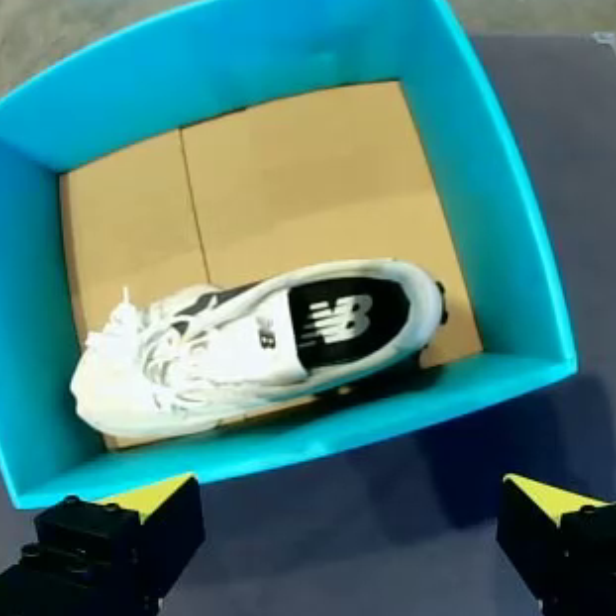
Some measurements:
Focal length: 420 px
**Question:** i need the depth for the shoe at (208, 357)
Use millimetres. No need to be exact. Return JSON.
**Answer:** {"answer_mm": 242}

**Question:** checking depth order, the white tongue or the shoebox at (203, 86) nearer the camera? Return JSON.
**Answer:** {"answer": "white tongue"}

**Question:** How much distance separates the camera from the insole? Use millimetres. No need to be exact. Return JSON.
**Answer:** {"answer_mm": 289}

